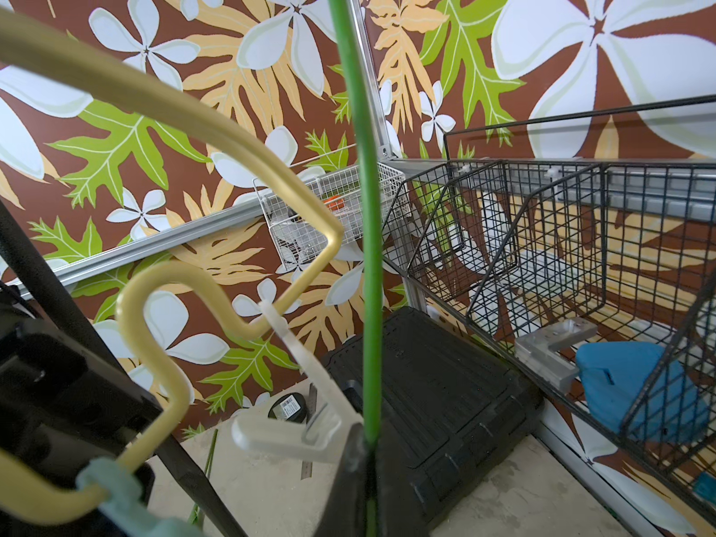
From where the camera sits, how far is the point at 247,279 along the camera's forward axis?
2.239 feet

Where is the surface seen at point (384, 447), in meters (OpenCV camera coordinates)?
(0.007, 0.044, 0.080)

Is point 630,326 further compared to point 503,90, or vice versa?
point 503,90

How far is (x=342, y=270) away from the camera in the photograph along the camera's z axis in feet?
2.47

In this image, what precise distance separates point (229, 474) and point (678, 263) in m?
0.71

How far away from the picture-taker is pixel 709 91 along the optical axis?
18.4 cm

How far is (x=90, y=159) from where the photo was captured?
53.5 centimetres

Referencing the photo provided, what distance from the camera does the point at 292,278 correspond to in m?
0.72

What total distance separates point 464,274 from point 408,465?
31.8 cm

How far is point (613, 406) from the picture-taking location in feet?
0.60

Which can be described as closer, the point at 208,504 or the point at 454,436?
the point at 208,504

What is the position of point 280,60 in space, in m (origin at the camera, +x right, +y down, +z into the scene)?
(-0.147, -0.373, 0.583)

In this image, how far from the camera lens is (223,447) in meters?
0.65

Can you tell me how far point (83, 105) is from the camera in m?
0.51

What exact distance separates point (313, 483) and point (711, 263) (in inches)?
22.37

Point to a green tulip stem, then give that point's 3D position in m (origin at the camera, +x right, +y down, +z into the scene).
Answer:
(368, 279), at (0.003, 0.002, 0.078)

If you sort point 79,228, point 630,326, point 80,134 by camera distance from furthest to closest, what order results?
point 79,228
point 80,134
point 630,326

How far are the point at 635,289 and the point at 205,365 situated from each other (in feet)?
2.54
